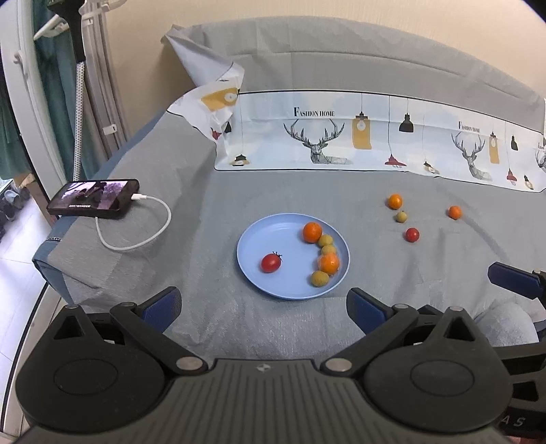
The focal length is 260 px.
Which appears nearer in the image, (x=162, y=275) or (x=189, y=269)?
(x=162, y=275)

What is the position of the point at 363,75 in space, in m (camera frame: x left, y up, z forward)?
(-0.298, 0.465, 0.632)

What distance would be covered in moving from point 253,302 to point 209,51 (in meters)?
0.685

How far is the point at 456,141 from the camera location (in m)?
0.684

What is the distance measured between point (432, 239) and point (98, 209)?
61.9 cm

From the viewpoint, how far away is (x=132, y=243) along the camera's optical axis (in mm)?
290

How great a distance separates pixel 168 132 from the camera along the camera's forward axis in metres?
0.492

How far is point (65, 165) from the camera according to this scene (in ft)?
2.383

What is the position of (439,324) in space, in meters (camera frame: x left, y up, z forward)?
(-0.063, -0.035, 0.072)

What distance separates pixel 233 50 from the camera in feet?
2.007

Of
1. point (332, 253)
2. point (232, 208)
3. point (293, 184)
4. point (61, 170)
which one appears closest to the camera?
point (332, 253)

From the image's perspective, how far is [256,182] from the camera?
627mm

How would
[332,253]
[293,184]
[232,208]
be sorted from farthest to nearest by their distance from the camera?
[293,184]
[232,208]
[332,253]

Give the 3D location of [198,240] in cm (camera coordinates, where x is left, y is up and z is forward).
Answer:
(13.1, -2.3, 47.8)

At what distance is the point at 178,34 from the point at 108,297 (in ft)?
2.517

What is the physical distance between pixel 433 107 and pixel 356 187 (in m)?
0.453

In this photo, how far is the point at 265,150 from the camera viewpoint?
0.742 metres

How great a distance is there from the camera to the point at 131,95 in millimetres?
850

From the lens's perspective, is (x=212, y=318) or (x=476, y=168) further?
(x=476, y=168)

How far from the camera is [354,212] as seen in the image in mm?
543

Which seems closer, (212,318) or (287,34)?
(212,318)

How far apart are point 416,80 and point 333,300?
0.739 metres

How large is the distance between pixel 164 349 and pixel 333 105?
2.580 ft
